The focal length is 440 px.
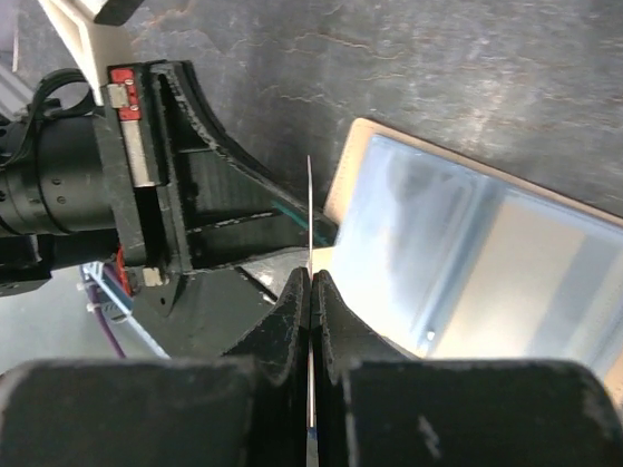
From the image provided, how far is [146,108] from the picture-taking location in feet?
0.586

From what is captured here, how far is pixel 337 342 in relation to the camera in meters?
0.086

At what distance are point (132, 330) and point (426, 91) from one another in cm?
33.1

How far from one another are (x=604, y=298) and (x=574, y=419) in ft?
0.571

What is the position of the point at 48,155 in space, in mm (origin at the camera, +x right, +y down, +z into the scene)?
(-118, -35, 196)

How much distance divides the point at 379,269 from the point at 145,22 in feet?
0.834

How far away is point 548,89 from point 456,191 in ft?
0.187

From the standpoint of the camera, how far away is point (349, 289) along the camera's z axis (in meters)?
0.252

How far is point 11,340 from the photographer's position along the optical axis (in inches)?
23.68

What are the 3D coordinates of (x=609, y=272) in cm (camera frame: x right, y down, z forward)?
(11.8, 1.6, 17.1)

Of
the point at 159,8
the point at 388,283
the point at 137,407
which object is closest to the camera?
the point at 137,407

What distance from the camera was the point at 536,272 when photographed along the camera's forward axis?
0.617ft

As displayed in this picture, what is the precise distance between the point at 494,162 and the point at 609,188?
4.6 cm

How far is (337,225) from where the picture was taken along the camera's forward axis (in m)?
0.246

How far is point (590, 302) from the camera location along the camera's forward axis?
0.579ft

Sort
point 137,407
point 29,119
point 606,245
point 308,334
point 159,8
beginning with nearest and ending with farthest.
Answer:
point 137,407
point 308,334
point 606,245
point 29,119
point 159,8

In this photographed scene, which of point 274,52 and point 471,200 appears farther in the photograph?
point 274,52

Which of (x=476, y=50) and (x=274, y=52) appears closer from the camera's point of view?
(x=476, y=50)

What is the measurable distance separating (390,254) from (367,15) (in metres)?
0.123

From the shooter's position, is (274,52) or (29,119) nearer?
(29,119)

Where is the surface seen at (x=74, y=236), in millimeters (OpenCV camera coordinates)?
(-178, 3, 327)

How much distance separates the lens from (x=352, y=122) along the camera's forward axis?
0.233 metres

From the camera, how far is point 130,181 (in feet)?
0.614
